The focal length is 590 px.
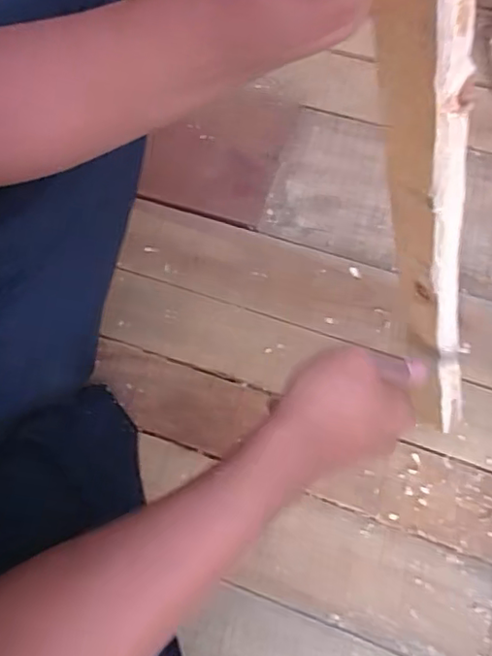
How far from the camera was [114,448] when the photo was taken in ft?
1.691

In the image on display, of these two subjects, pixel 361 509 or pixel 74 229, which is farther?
pixel 361 509

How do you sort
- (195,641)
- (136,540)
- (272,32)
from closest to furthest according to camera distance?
(272,32) → (136,540) → (195,641)

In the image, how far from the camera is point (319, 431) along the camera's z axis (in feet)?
1.248

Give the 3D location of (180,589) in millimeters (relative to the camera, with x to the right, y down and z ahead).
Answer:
(-38, 137, 340)

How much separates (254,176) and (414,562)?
0.410 metres

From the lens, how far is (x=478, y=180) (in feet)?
2.312

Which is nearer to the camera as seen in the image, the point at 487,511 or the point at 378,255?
the point at 487,511

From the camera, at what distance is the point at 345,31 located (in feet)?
0.803

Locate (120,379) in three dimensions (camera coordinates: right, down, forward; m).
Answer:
(-0.124, 0.047, 0.575)

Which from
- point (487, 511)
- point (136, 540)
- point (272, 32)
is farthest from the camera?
point (487, 511)

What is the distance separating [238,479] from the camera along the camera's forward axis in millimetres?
363

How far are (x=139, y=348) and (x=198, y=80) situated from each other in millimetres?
362

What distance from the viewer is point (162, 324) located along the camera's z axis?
0.599 metres

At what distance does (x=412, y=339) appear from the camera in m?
0.479

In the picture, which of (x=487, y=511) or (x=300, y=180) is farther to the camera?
(x=300, y=180)

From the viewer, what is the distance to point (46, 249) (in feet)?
1.467

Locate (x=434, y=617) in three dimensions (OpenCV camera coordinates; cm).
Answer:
(14.0, 21.8, 51.7)

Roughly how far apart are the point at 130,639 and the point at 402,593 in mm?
272

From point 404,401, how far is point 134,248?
323 millimetres

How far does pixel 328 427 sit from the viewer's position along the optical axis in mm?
383

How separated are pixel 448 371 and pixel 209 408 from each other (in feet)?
0.704

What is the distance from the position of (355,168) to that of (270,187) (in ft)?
0.348
